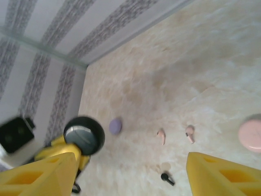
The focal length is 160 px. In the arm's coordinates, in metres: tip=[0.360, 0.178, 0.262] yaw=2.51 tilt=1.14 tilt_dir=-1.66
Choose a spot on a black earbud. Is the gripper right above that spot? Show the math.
Black earbud: at (167, 179)
Going straight down, the gripper lands at: (251, 168)
Gap right in the image: about -0.153 m
Gap up in the image: about -0.016 m
Image right, in the arm's axes = (cos(yaw), sin(yaw)) = (cos(2.51), sin(2.51)) = (-0.807, 0.590)
Image up, in the arm's axes = (-sin(yaw), cos(yaw)) = (-0.590, -0.807)
Move = gap right * image right + gap up * image up = -0.153 * (-0.807, 0.590) + (-0.016) * (-0.590, -0.807) = (0.133, -0.077) m
Target = tip + move = (0.360, 0.178) + (0.133, -0.077) = (0.493, 0.101) m
Distance to move = sqrt(0.133^2 + (-0.077)^2) = 0.154 m
Lined up (within 0.02 m)? 0.154 >= 0.02, so no
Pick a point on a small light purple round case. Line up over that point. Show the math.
Small light purple round case: at (115, 126)
Going straight down, the gripper lands at: (251, 168)
Gap right in the image: about -0.324 m
Gap up in the image: about 0.132 m
Image right, in the arm's axes = (cos(yaw), sin(yaw)) = (cos(2.51), sin(2.51)) = (-0.807, 0.590)
Image up, in the arm's axes = (-sin(yaw), cos(yaw)) = (-0.590, -0.807)
Move = gap right * image right + gap up * image up = -0.324 * (-0.807, 0.590) + 0.132 * (-0.590, -0.807) = (0.184, -0.298) m
Target = tip + move = (0.360, 0.178) + (0.184, -0.298) = (0.544, -0.120) m
Distance to move = sqrt(0.184^2 + (-0.298)^2) = 0.350 m
Already lined up (within 0.02 m)? 0.350 >= 0.02, so no
